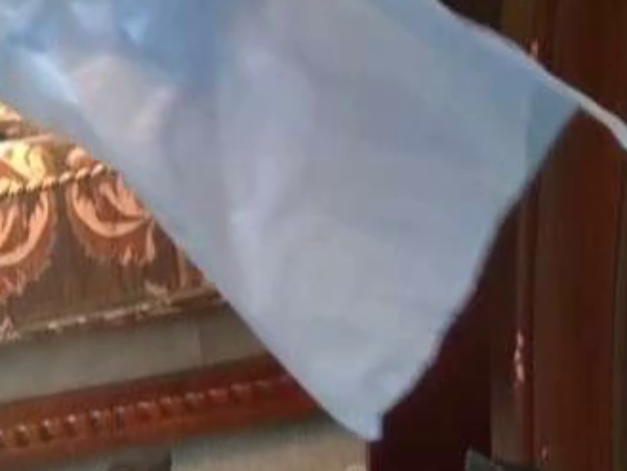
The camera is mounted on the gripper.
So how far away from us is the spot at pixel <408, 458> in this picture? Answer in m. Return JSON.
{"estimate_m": 0.702}
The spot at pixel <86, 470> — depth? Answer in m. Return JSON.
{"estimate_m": 1.099}
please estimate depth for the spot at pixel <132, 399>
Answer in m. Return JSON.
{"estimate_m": 1.008}
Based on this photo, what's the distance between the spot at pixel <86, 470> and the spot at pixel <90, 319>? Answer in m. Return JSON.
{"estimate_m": 0.309}
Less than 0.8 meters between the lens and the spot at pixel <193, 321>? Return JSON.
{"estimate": false}
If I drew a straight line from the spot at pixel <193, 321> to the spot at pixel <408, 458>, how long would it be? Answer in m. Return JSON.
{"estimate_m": 0.443}
